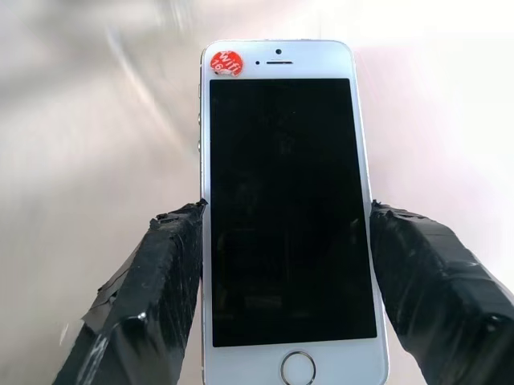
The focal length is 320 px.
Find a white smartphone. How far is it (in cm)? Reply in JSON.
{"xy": [293, 312], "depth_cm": 9.1}
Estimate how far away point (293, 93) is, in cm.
11.4
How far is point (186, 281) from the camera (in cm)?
7.3
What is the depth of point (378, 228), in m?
0.09
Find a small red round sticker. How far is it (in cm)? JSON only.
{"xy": [226, 63], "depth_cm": 11.6}
